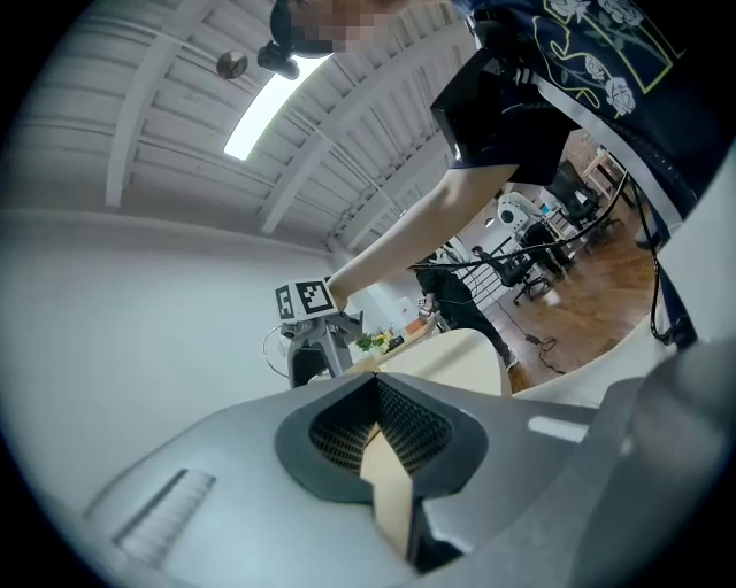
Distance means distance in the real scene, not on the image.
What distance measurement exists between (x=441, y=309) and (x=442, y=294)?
12.9 cm

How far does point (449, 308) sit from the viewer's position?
4.313ft

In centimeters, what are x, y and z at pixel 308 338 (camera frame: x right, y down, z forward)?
(-8.0, 6.2, 22.1)

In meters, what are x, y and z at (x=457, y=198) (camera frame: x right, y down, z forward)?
(0.122, -0.129, 0.207)

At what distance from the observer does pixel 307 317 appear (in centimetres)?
21.8

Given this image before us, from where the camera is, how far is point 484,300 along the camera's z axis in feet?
10.608

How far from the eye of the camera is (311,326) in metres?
0.229

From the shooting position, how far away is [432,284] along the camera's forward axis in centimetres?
137.1

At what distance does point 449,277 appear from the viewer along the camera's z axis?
1.374m

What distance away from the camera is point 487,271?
10.940ft

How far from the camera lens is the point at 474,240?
3.877m

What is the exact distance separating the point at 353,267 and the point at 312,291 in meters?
0.076

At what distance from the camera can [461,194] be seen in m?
0.202

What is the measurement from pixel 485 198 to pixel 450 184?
0.179 ft

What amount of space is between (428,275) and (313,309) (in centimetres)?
131.6

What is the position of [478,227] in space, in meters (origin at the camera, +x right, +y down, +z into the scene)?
(2.799, -1.618, 3.815)
